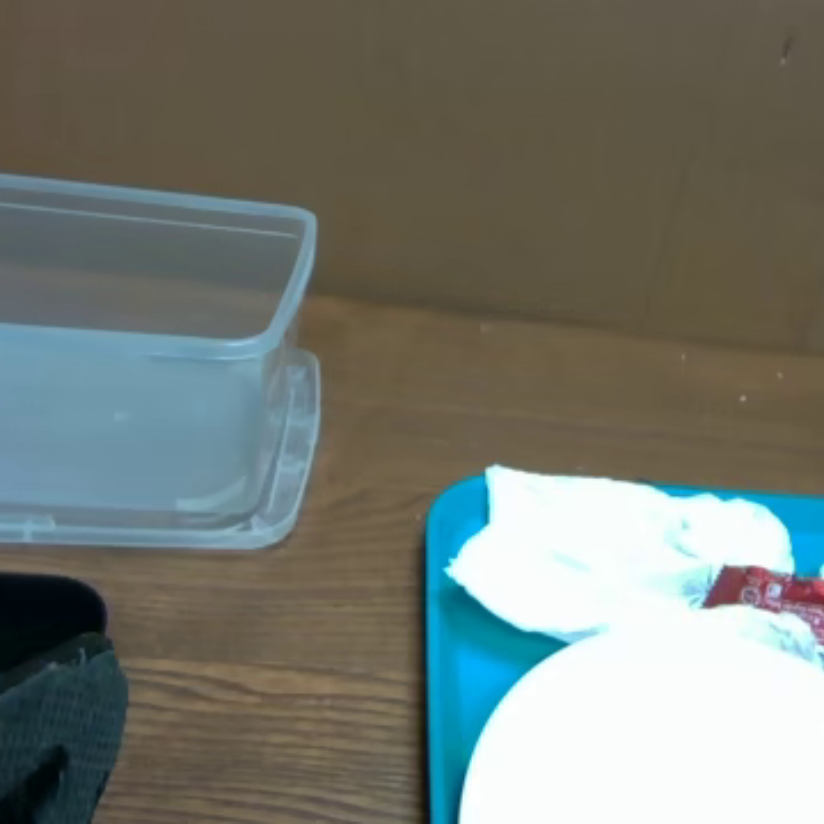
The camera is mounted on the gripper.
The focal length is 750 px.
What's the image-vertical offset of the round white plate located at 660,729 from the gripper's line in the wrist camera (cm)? down by 15.6
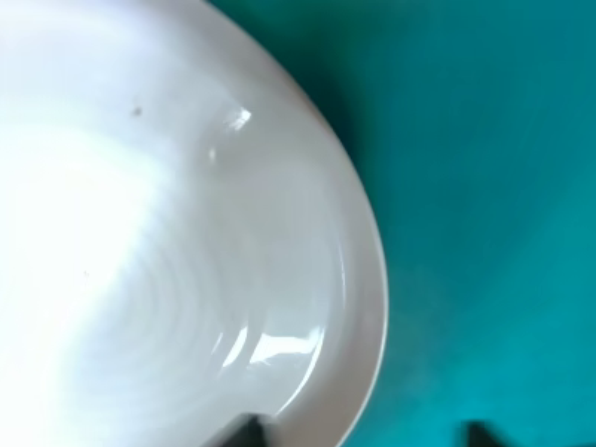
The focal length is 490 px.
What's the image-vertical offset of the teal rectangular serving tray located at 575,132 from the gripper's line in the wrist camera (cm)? up by 4.6
